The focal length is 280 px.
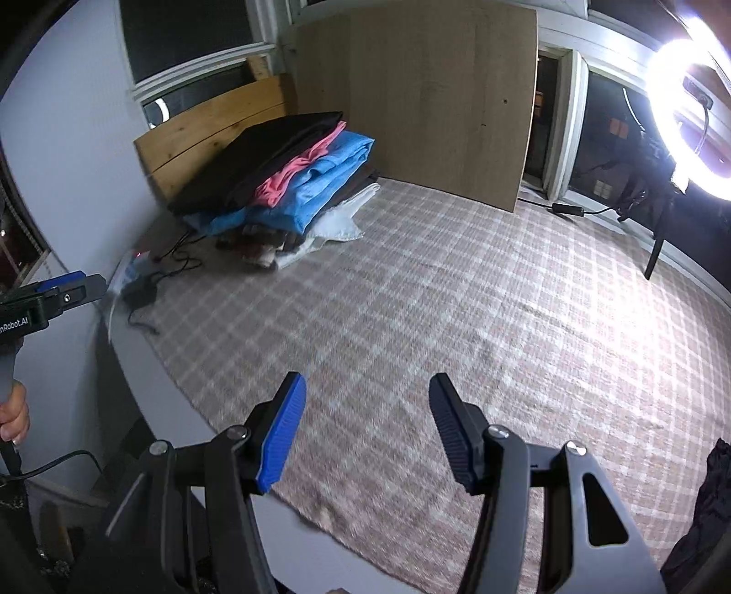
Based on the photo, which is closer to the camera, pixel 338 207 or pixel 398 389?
pixel 398 389

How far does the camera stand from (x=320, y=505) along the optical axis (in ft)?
0.711

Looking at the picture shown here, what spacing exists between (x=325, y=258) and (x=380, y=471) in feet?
1.020

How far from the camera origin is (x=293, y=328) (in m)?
0.352

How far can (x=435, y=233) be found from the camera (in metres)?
0.445

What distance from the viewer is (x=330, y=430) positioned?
0.266 metres

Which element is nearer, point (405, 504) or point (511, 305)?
point (405, 504)

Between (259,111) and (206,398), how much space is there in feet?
2.223

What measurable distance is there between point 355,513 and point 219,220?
387 millimetres

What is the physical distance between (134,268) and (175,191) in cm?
19.2

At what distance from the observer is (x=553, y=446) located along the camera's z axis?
218 millimetres

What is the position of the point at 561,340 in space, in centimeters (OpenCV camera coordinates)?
(25.0, 4.4, 29.3)

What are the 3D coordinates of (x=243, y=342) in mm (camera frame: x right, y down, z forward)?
(-160, 49, 346)

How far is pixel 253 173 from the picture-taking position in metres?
0.315

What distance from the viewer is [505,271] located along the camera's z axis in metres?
0.375

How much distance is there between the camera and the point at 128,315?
41.6 cm

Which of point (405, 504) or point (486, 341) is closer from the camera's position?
point (405, 504)
